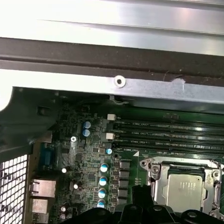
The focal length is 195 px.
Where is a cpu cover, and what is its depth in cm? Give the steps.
Location: (160, 185)
Edges: (149, 179), (220, 189)
Size in pixels = √((220 - 149)² + (189 - 179)²) = 72 px
Physical size ≈ 8.0 cm
Depth = focal length × physical size / size in pixels = 195 × 8.0 / 72 = 21.7 cm
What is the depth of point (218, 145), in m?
0.22
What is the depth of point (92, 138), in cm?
22.3
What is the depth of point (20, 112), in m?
0.11
